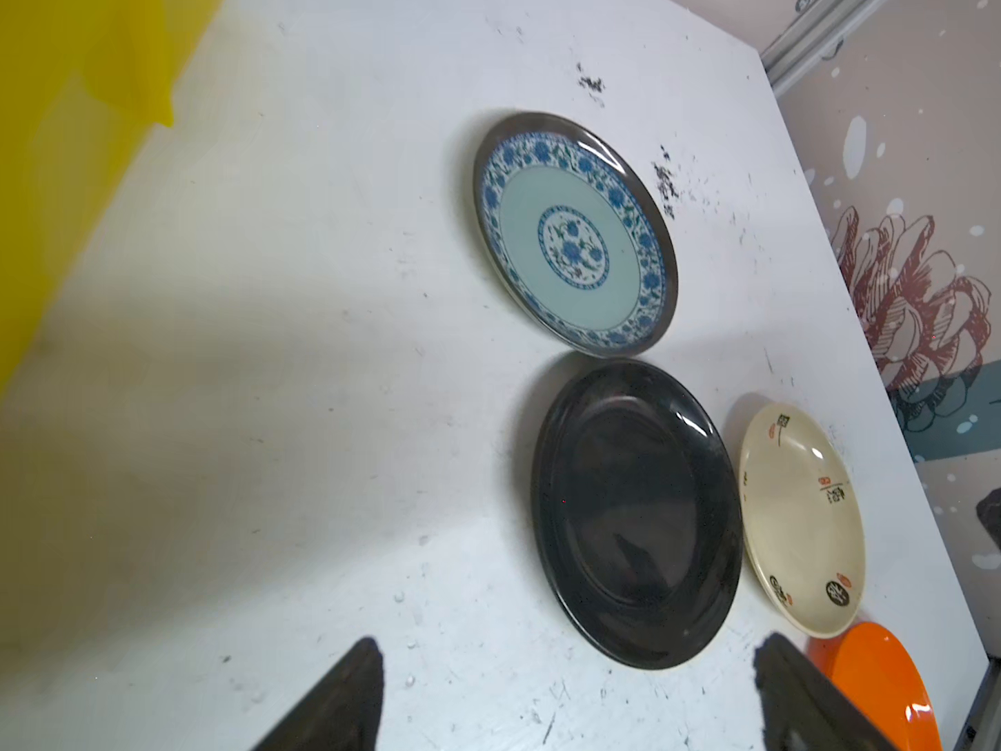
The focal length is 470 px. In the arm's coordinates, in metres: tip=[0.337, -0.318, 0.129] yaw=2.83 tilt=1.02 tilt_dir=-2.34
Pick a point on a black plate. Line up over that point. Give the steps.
Black plate: pixel (634, 510)
Where the gripper would land: (396, 632)
Error right in the image: about 0.120 m
Error up in the image: about 0.053 m
Image right, in the arm's axes = (cos(yaw), sin(yaw)) = (cos(2.83), sin(2.83)) = (-0.952, 0.307)
Image up, in the arm's axes = (-sin(yaw), cos(yaw)) = (-0.307, -0.952)
Move = error right * image right + error up * image up = 0.120 * (-0.952, 0.307) + 0.053 * (-0.307, -0.952) = (-0.131, -0.014) m
Target = tip + move = (0.337, -0.318) + (-0.131, -0.014) = (0.206, -0.332) m
Distance to move = sqrt((-0.131)^2 + (-0.014)^2) = 0.132 m
Lined up before the move (within 0.02 m)? 0.132 >= 0.02, so no
